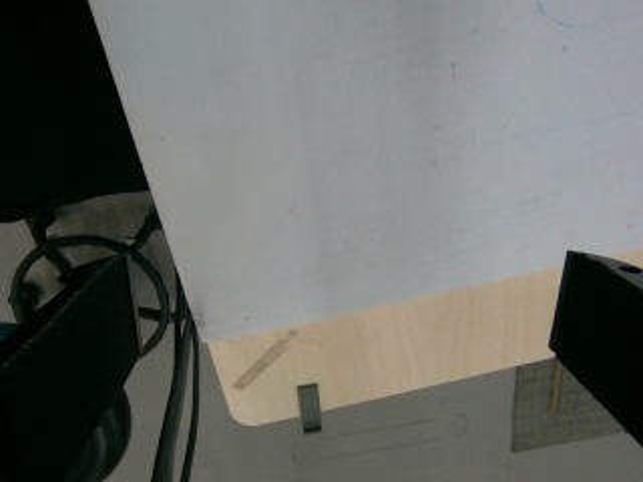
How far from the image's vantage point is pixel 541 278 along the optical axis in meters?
0.44

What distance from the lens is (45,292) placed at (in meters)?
1.07

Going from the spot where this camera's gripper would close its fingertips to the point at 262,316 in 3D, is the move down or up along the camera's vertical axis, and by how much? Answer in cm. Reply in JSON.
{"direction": "down", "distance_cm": 5.8}

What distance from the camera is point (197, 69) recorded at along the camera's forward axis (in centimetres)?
30.2

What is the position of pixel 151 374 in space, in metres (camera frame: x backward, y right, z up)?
(-1.270, -0.508, -0.399)

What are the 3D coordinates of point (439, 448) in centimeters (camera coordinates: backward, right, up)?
(-154.8, 41.0, -73.0)

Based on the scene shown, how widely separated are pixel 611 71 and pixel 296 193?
0.864 feet

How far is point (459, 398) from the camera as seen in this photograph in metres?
1.46

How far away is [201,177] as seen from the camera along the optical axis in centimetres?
33.0

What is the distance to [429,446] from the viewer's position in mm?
1539

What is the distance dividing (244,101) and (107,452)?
635mm

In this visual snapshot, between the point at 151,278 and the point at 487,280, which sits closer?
the point at 487,280

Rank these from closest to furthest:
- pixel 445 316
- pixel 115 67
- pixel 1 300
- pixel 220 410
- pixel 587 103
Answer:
pixel 115 67 → pixel 587 103 → pixel 445 316 → pixel 1 300 → pixel 220 410

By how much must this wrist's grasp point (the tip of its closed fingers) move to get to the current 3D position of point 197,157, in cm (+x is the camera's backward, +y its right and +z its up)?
(-21.1, -9.6, 7.1)

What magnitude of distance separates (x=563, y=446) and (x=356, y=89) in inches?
70.24

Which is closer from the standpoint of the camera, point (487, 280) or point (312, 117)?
point (312, 117)

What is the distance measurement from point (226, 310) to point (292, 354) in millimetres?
92

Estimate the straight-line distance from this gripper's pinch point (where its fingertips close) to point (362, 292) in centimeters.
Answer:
28.2

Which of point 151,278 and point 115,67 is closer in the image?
point 115,67

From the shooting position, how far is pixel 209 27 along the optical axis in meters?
0.29

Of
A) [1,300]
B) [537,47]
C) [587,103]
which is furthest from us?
[1,300]

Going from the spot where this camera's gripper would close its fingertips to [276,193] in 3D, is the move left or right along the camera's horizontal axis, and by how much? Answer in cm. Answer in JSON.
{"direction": "left", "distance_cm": 3.8}

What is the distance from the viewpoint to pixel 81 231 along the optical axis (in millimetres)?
1028

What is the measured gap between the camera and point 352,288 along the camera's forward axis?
1.270ft

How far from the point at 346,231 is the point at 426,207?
0.07 metres

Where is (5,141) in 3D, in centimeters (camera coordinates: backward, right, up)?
(-38.1, -29.1, 9.2)

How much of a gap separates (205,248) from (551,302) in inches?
13.51
